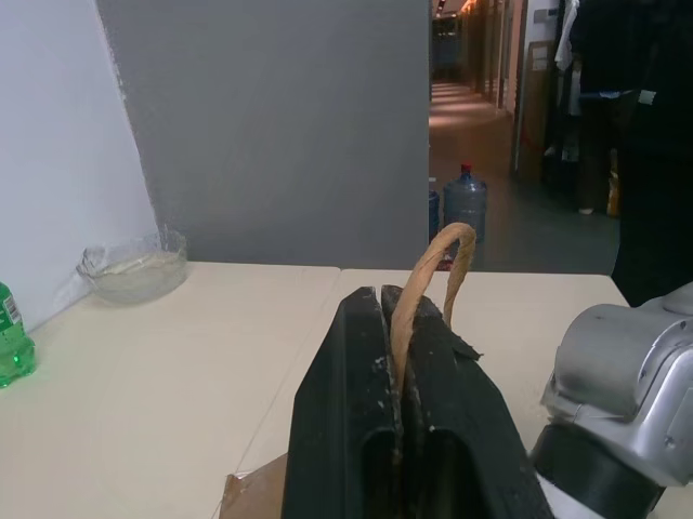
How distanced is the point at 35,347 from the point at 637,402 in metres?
0.664

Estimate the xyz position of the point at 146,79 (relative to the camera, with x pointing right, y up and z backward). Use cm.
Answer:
(-34.5, 32.0, -73.4)

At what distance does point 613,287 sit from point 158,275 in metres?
0.672

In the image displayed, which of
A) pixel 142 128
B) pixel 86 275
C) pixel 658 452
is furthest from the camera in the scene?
pixel 142 128

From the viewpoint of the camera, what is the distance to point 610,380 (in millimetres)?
187

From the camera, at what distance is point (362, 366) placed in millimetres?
64

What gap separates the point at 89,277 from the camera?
2.035 ft

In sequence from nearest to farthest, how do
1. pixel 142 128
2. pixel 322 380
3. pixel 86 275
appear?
pixel 322 380 → pixel 86 275 → pixel 142 128

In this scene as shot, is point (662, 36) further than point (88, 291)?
Yes

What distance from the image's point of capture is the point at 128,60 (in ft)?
2.371

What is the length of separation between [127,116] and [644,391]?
0.846m

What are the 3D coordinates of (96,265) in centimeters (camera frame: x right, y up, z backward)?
(-40.9, -0.1, -69.9)

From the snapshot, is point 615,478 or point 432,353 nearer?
point 432,353

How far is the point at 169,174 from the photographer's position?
2.643ft

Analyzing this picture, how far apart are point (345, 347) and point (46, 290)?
2.341 ft

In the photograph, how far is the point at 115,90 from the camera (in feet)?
2.414

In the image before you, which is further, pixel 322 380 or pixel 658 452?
pixel 658 452

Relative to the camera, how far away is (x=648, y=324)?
0.630 ft

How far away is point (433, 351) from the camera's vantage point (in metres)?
0.067

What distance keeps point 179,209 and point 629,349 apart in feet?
2.634

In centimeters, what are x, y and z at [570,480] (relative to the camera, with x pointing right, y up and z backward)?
(9.9, -9.6, -19.0)

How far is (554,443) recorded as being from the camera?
0.202 meters
